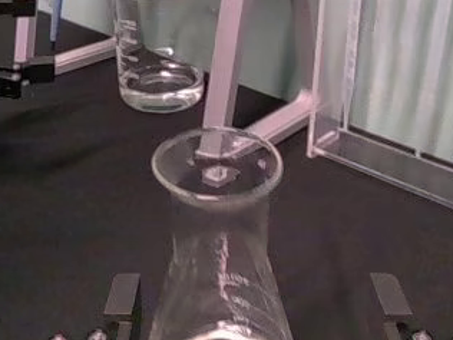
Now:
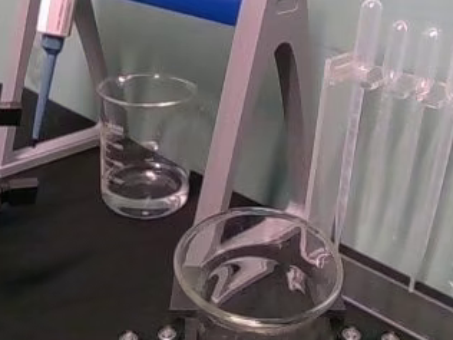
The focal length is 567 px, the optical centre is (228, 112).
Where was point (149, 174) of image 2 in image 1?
[165, 74]
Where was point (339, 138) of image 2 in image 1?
[343, 12]
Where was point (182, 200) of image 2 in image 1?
[198, 96]
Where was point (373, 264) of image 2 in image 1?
[381, 139]
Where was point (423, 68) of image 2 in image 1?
out of view
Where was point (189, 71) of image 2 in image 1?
out of view
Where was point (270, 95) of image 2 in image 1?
out of view
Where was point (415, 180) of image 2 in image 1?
[420, 53]
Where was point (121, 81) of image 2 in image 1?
out of view
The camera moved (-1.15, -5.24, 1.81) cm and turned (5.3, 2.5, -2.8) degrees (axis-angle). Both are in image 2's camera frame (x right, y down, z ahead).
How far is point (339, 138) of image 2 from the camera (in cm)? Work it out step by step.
In image 1: (343, 12)
Lens distortion: small
With the camera's turn undone = (343, 12) rotated by (-5.3, -2.5, 2.8) degrees = (320, 71)
Shift in y = 71 - 138 = -67 px
Pixels from centre = 71 - 112 = -41 px
Depth = (focal length * move down - pixels from centre * move ahead) / shift = (567 * (-5.24) - (-41) * 1.81) / (-67) = (-2971.08 - (-74.21)) / (-67) = -2896.87 / (-67) = 43.2 cm
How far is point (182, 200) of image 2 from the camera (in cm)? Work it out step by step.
In image 1: (198, 96)
Lens distortion: small
With the camera's turn undone = (198, 96) rotated by (-5.3, -2.5, 2.8) degrees = (173, 146)
Shift in y = 146 - 200 = -54 px
Pixels from centre = 146 - 112 = 34 px
Depth = (focal length * move down - pixels from centre * move ahead) / shift = (567 * (-5.24) - 34 * 1.81) / (-54) = (-2971.08 - 61.54) / (-54) = -3032.62 / (-54) = 56.2 cm
